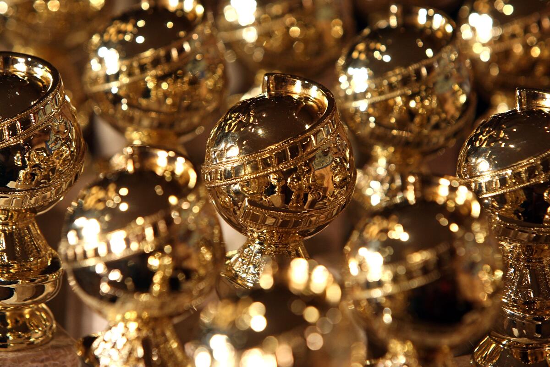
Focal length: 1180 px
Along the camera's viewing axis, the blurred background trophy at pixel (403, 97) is 29.3 inches out.
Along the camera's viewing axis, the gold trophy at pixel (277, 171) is 24.4 inches out.
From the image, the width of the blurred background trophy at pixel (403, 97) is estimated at 3.5 inches.
